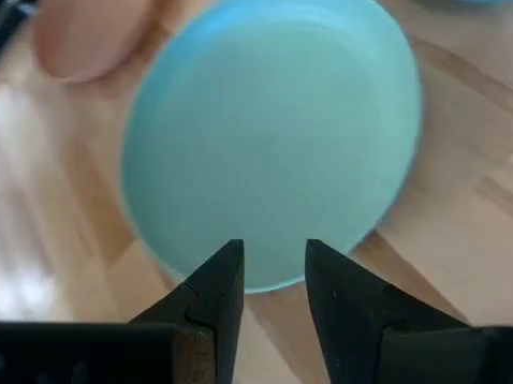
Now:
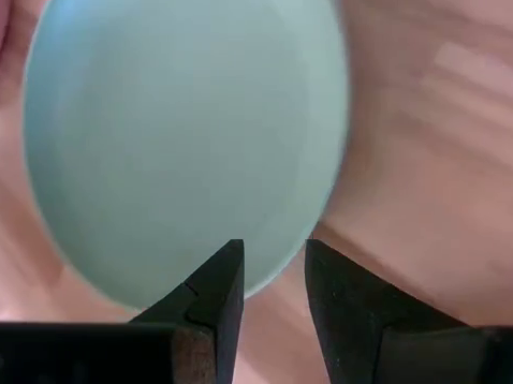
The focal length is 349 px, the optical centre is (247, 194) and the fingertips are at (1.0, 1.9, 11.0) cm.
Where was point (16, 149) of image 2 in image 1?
[116, 133]
